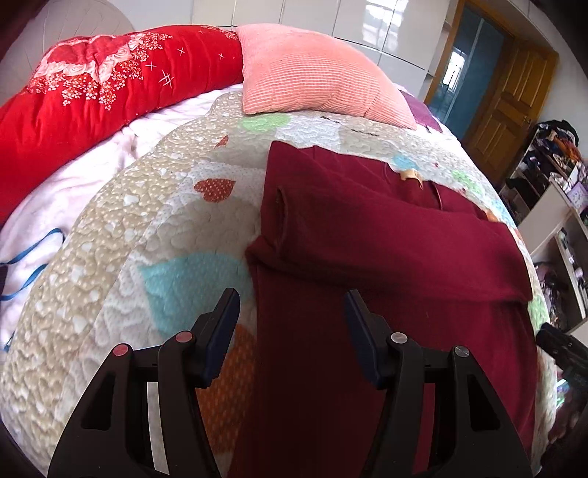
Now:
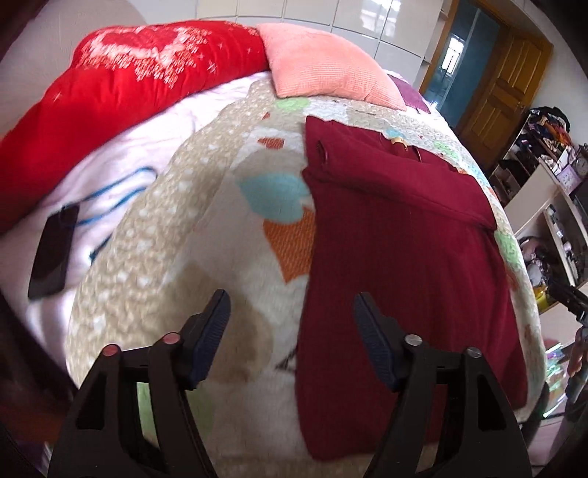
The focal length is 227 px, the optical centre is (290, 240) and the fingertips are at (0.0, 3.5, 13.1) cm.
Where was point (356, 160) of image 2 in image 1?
[346, 222]
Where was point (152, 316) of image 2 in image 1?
out of view
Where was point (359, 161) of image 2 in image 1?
[352, 225]
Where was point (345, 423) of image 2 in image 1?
out of view
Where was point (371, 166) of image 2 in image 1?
[373, 233]
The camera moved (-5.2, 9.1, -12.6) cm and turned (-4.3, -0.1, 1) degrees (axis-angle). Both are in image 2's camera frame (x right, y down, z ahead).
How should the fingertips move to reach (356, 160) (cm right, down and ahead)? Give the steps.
Match in image 1: (346, 222)
Lens distortion: too large to triangulate
Estimated depth ≈ 30.9 cm
Right of the camera ≈ 9.7 cm
Down from the camera ≈ -11.8 cm
From the fingertips = (right, down, depth) − fingertips = (9.7, -11.8, 30.9) − (0.0, 3.5, 13.1) = (9.7, -15.3, 17.8) cm
Would closing now pinch that exact spot? no
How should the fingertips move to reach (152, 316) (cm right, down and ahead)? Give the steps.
Match in image 1: out of view, so can't triangulate
Estimated depth ≈ 16.6 cm
Right of the camera ≈ -12.2 cm
Down from the camera ≈ 6.7 cm
From the fingertips = (right, down, depth) − fingertips = (-12.2, 6.7, 16.6) − (0.0, 3.5, 13.1) = (-12.2, 3.2, 3.5) cm
Would closing now pinch that exact spot? no
